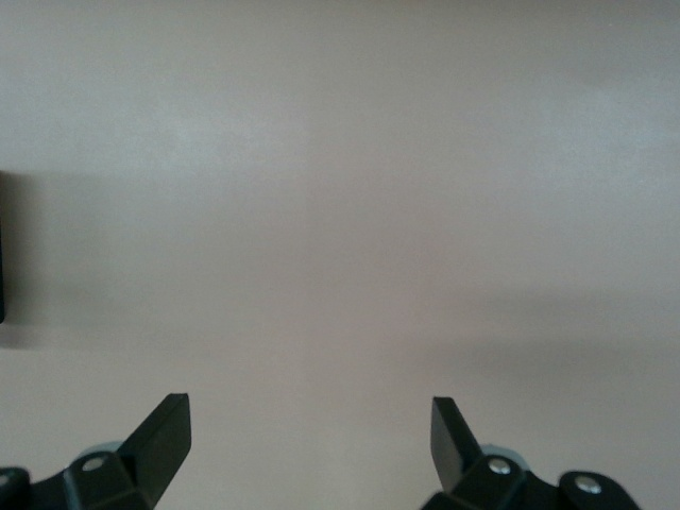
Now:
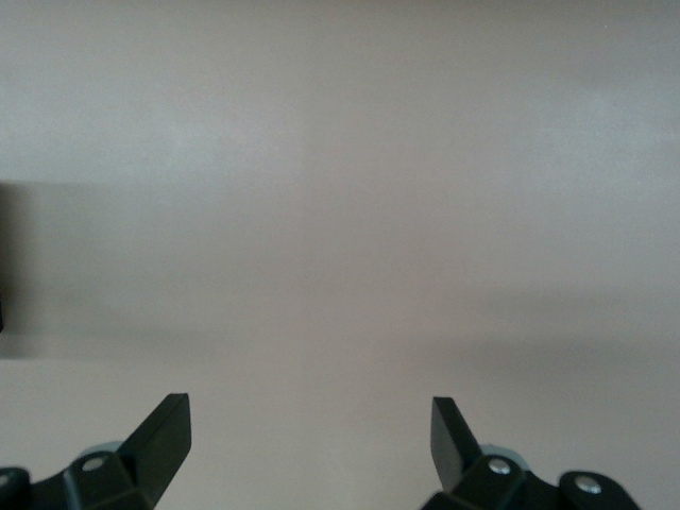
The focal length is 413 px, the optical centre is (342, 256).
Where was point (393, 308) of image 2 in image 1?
[395, 304]
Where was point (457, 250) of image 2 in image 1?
[459, 247]
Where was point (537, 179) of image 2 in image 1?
[540, 176]
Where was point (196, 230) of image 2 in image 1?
[198, 223]
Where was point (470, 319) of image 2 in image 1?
[471, 316]
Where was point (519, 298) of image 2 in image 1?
[521, 295]
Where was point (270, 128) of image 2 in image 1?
[274, 122]
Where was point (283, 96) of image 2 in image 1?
[287, 91]
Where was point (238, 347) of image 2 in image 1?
[239, 342]
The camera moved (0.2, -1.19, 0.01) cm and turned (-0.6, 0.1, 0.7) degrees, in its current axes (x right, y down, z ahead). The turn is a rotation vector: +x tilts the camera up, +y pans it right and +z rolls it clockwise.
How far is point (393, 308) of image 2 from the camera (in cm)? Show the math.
In image 1: (395, 304)
Lens distortion: small
With the camera's turn undone = (395, 304) rotated by (0.6, -0.1, -0.7) degrees = (395, 299)
Disparity in y = 299 − 308 = -9 px, too small to triangulate
Estimated depth ≈ 55.2 cm
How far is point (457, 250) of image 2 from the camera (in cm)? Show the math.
In image 1: (459, 247)
Lens distortion: small
With the camera's turn undone = (459, 247) rotated by (0.6, -0.1, -0.7) degrees = (458, 241)
Disparity in y = 241 − 250 = -9 px, too small to triangulate
Estimated depth ≈ 53.7 cm
